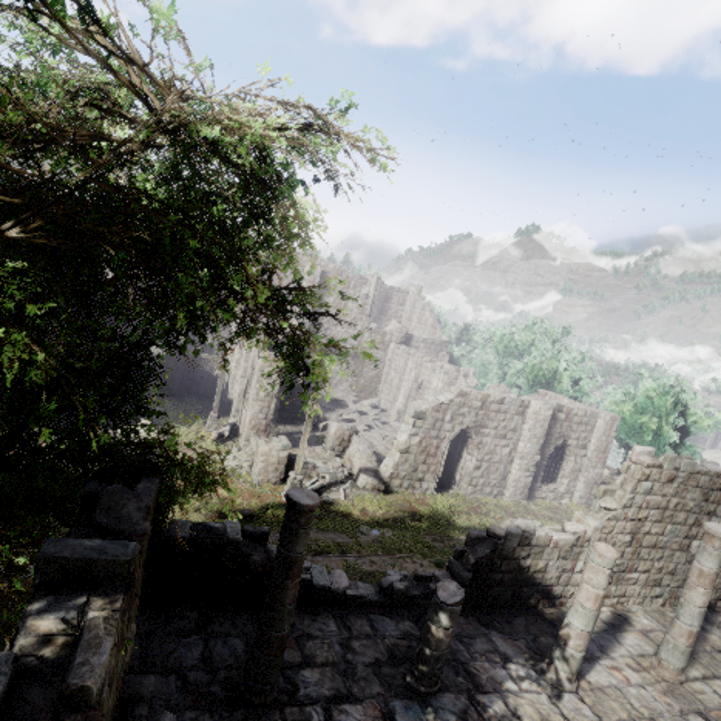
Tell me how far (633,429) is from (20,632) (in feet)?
123

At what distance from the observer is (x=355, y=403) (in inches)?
1542

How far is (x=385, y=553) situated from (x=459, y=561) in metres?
6.16

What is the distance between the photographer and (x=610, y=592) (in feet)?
48.5

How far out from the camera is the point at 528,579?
13618 mm

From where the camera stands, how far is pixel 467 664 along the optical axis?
11003 millimetres

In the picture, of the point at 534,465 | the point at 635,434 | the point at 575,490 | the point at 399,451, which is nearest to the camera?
the point at 399,451

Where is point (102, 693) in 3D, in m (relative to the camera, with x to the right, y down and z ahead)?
(-1.76, 2.28, 3.25)

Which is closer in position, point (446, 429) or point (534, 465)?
point (446, 429)

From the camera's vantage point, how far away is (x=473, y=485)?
27.2 m

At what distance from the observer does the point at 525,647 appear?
1213 centimetres

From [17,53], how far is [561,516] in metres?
29.3

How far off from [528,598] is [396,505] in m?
10.5

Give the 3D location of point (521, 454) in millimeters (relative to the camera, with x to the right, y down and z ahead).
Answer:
(8861, 5311, 27424)

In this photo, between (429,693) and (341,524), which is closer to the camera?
(429,693)

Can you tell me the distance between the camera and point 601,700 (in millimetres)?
10935

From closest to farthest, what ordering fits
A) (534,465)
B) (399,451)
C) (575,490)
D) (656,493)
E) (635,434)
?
(656,493), (399,451), (534,465), (575,490), (635,434)

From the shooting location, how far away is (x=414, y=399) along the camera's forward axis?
133ft

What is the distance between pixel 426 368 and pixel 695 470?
25052 mm

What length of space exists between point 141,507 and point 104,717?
2.16 m

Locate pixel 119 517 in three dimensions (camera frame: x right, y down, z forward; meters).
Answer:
(-2.61, 1.72, 5.22)

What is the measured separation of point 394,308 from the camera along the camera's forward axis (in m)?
55.5

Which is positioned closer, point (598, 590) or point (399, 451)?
point (598, 590)
